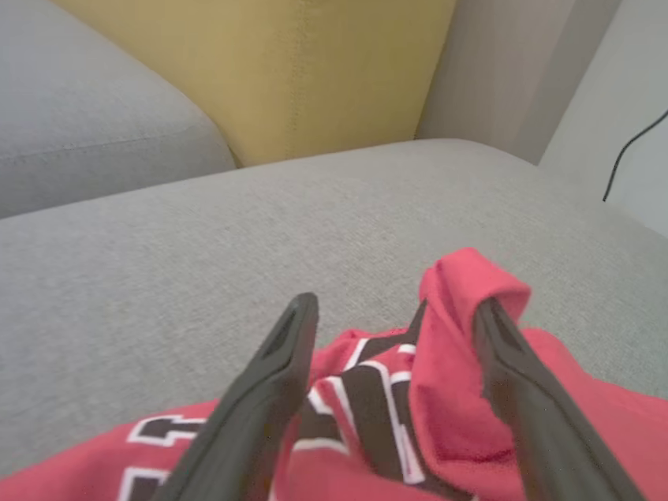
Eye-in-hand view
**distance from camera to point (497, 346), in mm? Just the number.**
80

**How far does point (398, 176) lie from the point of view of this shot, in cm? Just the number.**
39.4

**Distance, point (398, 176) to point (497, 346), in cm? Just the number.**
33.0

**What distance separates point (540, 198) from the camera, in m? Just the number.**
0.427

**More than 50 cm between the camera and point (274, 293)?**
No

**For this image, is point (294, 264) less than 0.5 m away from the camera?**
Yes

